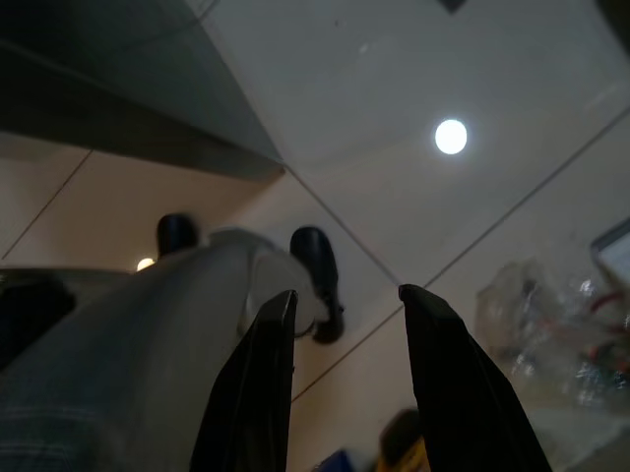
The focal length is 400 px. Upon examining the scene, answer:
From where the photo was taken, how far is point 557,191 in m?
0.589

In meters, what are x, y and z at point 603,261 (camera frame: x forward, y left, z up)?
(0.564, -0.412, -0.052)

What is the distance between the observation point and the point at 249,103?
64.6cm

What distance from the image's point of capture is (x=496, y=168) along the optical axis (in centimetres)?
60.5

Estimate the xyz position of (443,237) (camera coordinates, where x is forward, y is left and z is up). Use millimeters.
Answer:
(625, -202, -19)

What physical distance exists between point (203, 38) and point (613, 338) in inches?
28.87

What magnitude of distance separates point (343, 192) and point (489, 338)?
325 millimetres

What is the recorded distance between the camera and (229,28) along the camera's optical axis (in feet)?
2.095

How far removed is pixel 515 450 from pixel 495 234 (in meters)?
0.597

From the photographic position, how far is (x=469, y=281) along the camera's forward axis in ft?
2.034

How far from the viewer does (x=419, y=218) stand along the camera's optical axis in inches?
24.78

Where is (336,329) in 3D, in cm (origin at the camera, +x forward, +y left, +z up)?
(66.9, -3.6, -17.6)

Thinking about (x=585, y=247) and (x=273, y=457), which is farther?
(x=585, y=247)

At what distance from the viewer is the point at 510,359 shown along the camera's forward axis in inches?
23.85

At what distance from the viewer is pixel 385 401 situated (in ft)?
2.228

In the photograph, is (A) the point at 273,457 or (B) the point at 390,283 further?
(B) the point at 390,283

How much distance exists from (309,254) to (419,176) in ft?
0.695

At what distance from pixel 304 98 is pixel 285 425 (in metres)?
0.603

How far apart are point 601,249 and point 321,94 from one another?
0.473 meters

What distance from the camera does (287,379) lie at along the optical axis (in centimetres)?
9.1
